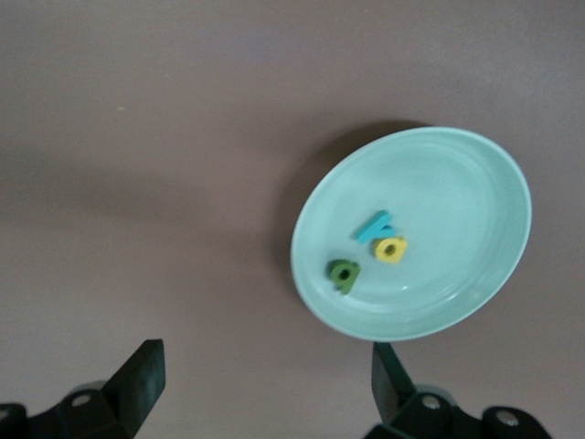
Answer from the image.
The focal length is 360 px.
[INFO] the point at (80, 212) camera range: 27.6 centimeters
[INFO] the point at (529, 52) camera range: 25.4 centimeters
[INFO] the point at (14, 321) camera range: 31.6 centimeters
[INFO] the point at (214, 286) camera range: 31.8 centimeters
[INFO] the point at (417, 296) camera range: 33.7 centimeters
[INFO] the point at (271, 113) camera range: 25.6 centimeters
